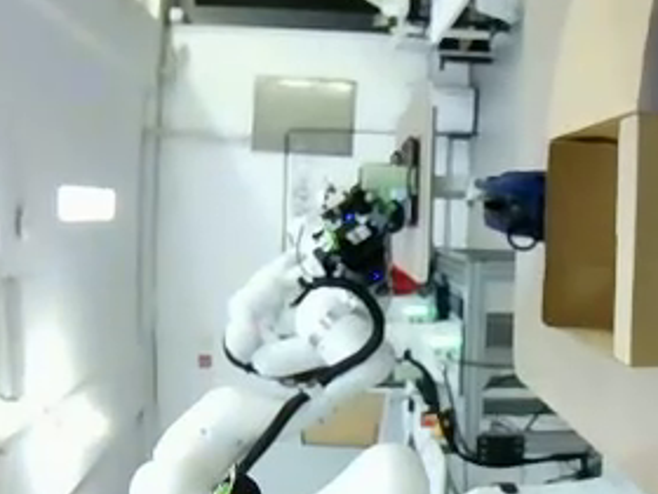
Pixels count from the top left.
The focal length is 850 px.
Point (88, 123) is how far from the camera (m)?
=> The depth is 4.891 m.
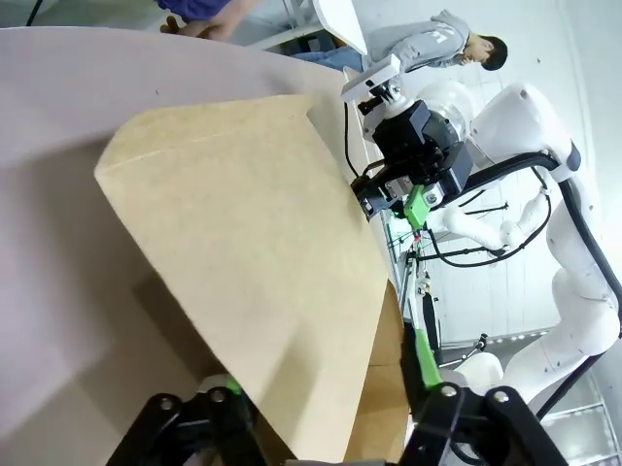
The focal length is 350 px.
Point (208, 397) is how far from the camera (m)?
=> The depth is 0.101 m.
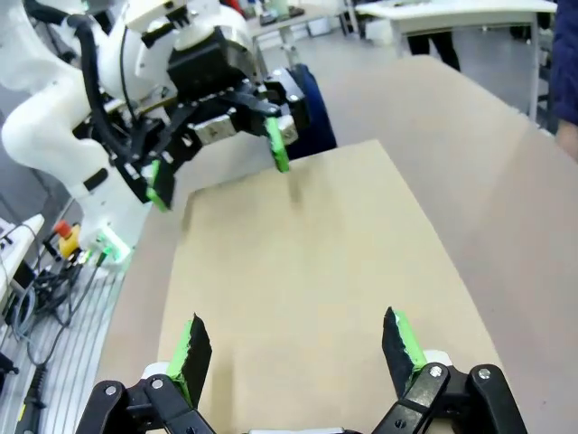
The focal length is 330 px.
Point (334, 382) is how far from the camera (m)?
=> The depth is 0.129 m.
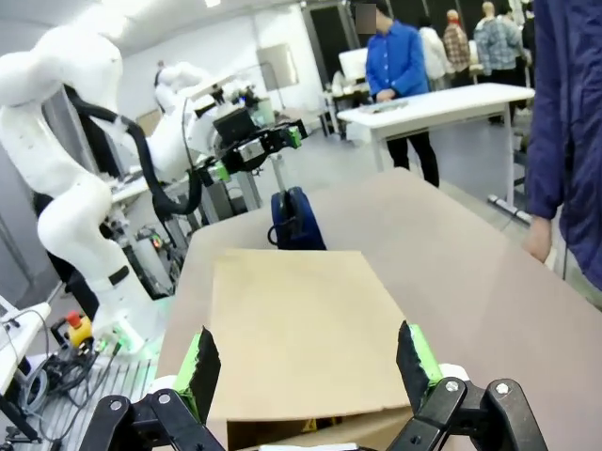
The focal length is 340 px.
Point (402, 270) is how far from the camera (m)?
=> The depth is 0.519 m.
